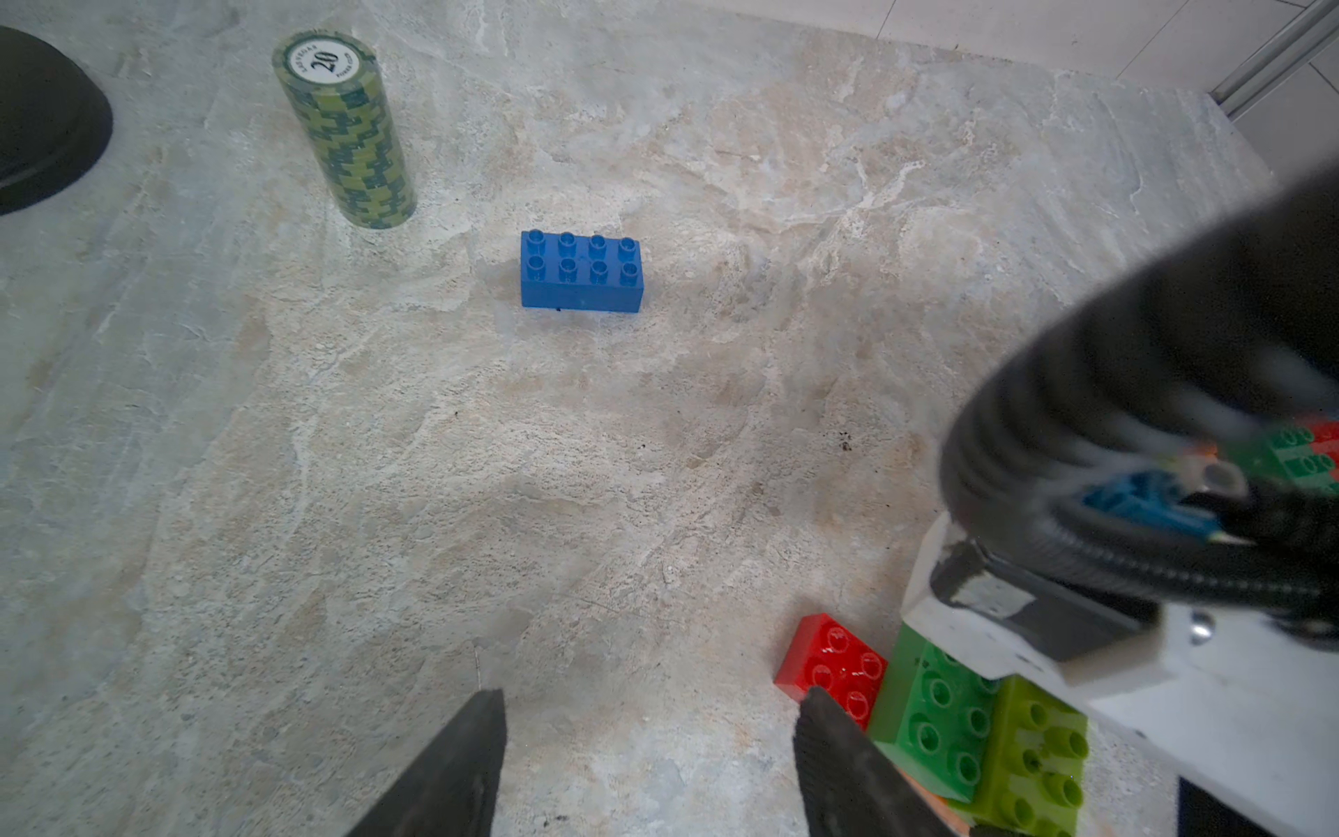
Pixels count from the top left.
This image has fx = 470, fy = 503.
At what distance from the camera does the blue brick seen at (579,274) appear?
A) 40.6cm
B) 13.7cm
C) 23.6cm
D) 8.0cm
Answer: C) 23.6cm
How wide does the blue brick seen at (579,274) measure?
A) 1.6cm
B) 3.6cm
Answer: B) 3.6cm
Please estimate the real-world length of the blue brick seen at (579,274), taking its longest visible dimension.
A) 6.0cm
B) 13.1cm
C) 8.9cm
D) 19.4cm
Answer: A) 6.0cm
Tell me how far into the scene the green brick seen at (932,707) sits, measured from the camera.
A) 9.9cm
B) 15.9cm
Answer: B) 15.9cm
